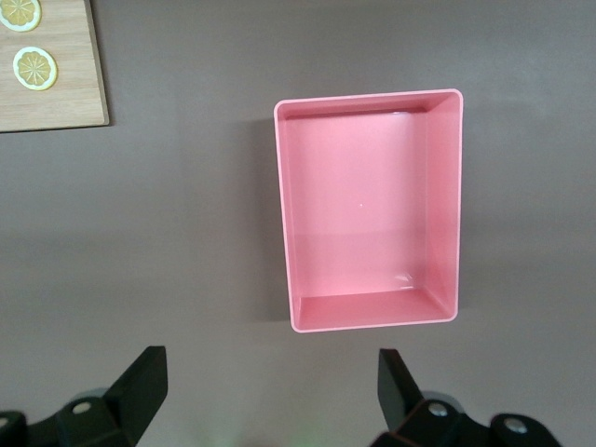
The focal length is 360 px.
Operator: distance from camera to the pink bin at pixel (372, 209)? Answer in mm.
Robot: approx. 582 millimetres
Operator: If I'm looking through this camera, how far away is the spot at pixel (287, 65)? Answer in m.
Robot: approx. 0.534 metres
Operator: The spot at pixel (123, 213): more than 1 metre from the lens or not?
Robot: no
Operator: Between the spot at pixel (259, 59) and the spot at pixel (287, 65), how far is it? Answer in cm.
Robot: approx. 4.2 centimetres
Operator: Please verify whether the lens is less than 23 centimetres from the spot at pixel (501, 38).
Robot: no
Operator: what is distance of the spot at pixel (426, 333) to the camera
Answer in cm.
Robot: approx. 63.1 centimetres
